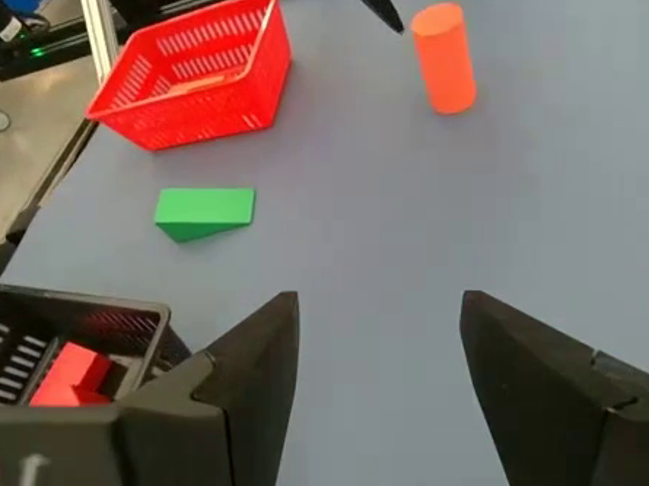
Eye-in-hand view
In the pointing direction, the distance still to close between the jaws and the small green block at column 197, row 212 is 0.199 meters.
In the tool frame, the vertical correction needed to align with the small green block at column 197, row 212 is 0.044 meters down.
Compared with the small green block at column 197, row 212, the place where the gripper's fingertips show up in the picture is lower.
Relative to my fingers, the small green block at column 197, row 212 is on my left.
